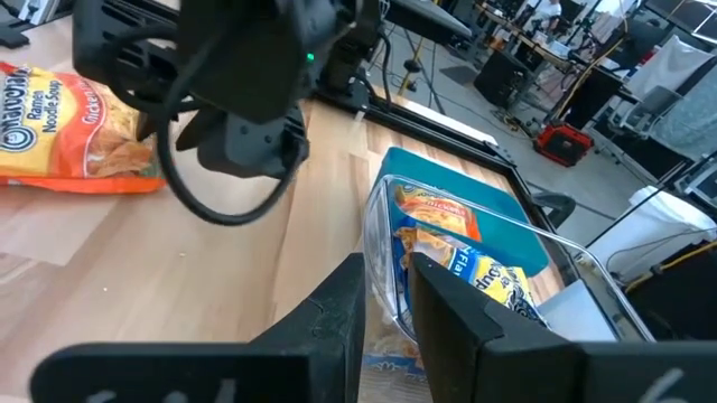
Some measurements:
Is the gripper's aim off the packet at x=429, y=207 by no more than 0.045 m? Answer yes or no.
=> No.
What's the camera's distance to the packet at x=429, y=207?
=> 0.297 m.
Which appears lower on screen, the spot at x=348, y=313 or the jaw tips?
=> The spot at x=348, y=313.
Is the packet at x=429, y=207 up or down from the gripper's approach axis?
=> Down.
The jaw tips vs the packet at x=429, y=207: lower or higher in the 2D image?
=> Lower.
